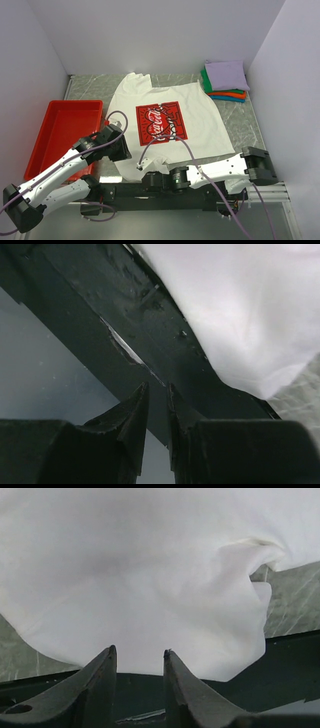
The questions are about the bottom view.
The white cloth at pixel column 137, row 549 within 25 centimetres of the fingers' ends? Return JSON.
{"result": true}
